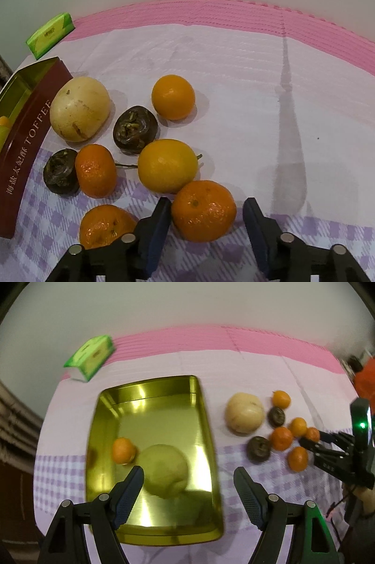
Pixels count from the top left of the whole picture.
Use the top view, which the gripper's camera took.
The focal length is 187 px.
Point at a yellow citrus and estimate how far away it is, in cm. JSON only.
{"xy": [167, 166], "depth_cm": 11.1}
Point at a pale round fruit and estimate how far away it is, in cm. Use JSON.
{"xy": [79, 112], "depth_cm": 12.8}
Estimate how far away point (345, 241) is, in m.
0.106
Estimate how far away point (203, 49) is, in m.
0.208
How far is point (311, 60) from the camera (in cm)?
19.8
